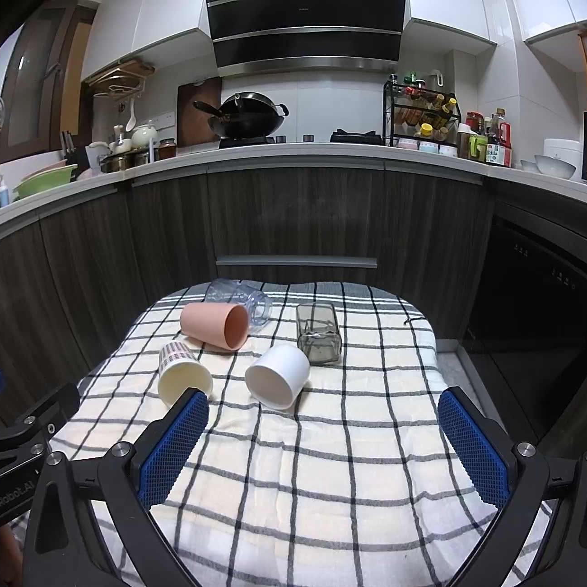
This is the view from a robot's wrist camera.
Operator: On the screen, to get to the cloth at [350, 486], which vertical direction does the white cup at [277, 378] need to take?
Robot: down
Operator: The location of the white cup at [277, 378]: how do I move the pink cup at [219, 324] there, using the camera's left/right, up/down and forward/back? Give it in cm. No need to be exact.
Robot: 11 centimeters to the right, 6 centimeters down, 9 centimeters back
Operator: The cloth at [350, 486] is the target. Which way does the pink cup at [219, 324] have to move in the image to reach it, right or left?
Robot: right
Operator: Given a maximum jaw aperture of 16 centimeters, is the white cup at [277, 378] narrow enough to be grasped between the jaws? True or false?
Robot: true
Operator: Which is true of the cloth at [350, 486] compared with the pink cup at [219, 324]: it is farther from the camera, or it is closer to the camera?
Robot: closer
